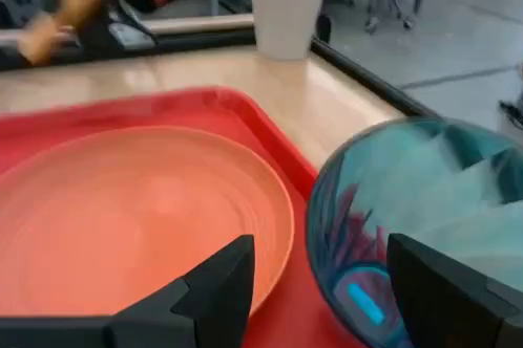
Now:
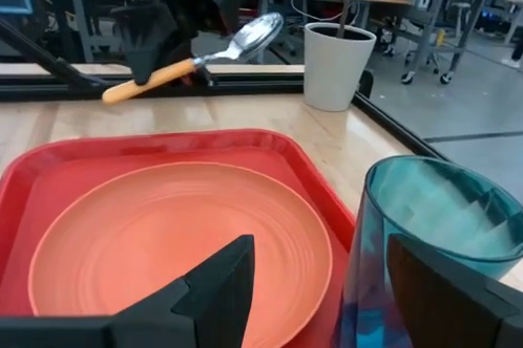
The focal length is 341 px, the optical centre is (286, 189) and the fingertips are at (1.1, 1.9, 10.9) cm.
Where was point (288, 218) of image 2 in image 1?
[245, 180]
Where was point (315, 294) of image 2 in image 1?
[279, 254]
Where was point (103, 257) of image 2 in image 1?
[30, 247]
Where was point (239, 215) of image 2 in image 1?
[192, 183]
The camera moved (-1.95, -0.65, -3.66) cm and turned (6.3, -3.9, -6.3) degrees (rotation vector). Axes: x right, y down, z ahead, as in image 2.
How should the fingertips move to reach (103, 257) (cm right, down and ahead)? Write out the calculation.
Same point in image 1: (30, 247)
Lens distortion: small
Without the rotation = (30, 247) rotated by (-6.3, 3.9, 6.3) degrees = (53, 256)
Parallax in x = 53 − 103 = -50 px
Pixels from centre = 53 − 286 = -233 px
Depth = (focal length × move right − pixels from centre × move ahead) / parallax = (341 × (-1.95) − (-233) × (-3.66)) / (-50) = (-664.95 − 852.78) / (-50) = -1517.73 / (-50) = 30.4 cm
Right of the camera ≈ -16.5 cm
Down from the camera ≈ 6.1 cm
Offset = (right, down, depth) − fingertips = (-16.5, 6.1, 30.4) − (1.1, 1.9, 10.9) = (-17.6, 4.2, 19.5) cm
Between the fingers? no
